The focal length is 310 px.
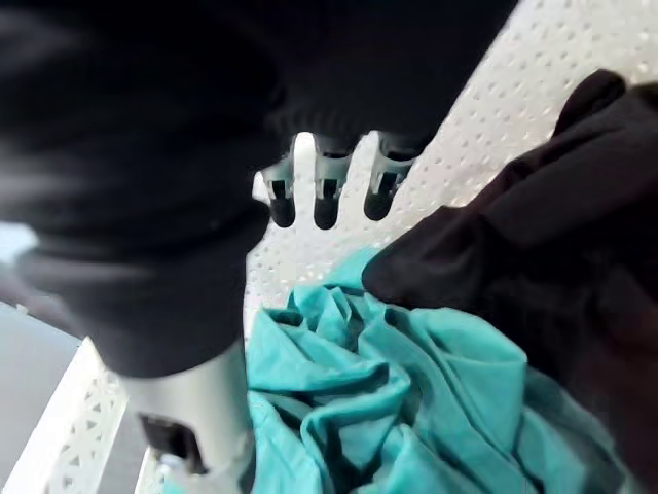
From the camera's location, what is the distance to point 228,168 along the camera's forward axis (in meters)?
0.05

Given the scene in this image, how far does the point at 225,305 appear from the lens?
6.2 centimetres

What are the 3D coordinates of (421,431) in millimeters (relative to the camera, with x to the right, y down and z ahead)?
(48, 83, 149)

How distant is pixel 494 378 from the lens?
14.9 cm

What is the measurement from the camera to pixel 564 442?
14.0 centimetres

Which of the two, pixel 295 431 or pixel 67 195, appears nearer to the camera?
pixel 67 195

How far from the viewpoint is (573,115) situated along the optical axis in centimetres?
20.7

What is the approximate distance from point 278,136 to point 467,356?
0.15m

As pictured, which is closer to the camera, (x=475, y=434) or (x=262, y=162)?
(x=262, y=162)

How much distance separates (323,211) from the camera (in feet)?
0.50

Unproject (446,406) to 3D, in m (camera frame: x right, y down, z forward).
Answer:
(0.060, 0.071, 0.149)

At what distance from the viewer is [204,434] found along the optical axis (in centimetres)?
6.7

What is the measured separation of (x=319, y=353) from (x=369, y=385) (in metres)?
0.03

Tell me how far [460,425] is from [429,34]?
155 millimetres

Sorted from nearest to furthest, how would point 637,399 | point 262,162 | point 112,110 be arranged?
1. point 112,110
2. point 262,162
3. point 637,399

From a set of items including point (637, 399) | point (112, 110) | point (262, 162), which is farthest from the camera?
point (637, 399)

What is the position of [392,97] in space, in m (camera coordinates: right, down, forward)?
(0.015, -0.034, 0.065)

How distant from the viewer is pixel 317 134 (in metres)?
0.07

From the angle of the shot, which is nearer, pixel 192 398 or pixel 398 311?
pixel 192 398

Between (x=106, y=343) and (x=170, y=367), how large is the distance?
12mm

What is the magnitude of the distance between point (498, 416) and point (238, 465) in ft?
0.41

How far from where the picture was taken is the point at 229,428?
0.07 metres

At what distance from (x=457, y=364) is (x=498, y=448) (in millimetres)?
38
